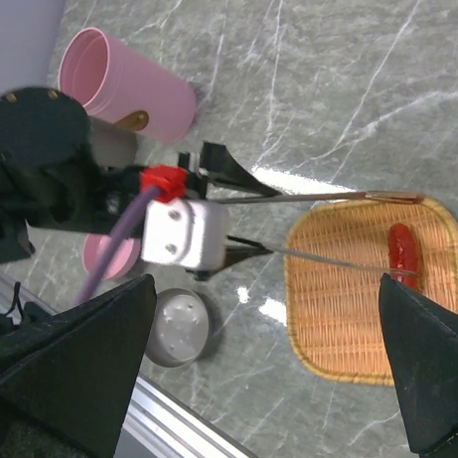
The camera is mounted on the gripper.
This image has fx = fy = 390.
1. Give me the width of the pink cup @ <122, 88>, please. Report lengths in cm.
10.1
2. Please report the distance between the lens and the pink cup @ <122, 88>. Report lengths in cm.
49.1
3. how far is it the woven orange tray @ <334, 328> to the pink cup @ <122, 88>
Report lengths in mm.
395
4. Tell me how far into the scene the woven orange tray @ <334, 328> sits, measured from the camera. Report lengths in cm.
44.9
